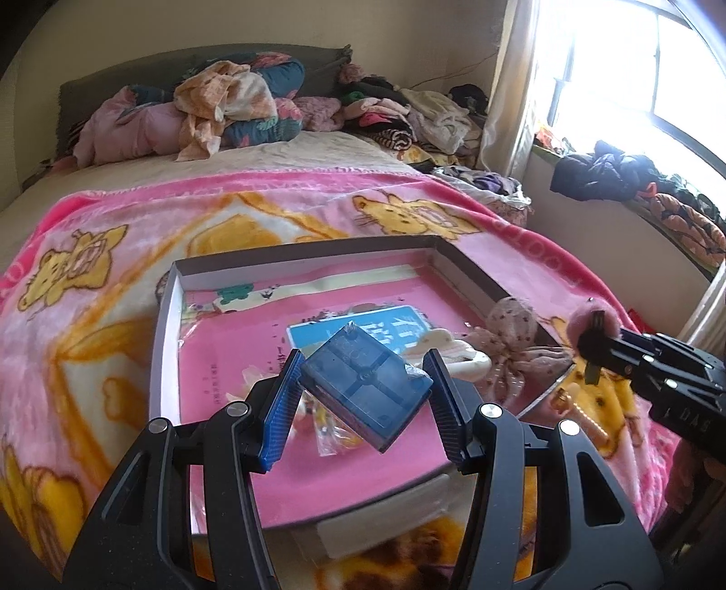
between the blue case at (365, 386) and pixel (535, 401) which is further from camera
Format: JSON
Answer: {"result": "pixel (535, 401)"}
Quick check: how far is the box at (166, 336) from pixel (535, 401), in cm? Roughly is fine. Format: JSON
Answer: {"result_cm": 26}
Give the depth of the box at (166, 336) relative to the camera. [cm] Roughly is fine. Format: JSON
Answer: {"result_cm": 16}
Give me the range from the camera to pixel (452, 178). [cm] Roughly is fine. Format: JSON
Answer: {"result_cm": 128}
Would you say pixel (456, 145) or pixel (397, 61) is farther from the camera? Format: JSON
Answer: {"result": "pixel (397, 61)"}
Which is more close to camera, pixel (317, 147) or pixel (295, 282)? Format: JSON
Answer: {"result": "pixel (295, 282)"}
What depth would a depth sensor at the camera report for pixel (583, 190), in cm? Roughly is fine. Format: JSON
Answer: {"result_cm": 111}
